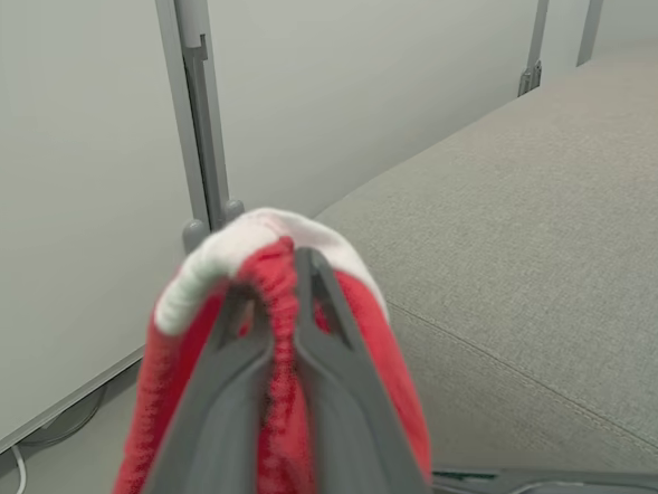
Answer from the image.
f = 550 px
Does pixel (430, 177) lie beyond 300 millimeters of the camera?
Yes
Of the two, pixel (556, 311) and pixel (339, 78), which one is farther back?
pixel (339, 78)
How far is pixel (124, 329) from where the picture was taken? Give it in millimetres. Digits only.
772
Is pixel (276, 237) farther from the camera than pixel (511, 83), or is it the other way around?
pixel (511, 83)
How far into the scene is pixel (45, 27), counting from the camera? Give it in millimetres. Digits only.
542
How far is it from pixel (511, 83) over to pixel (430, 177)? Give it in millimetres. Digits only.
941
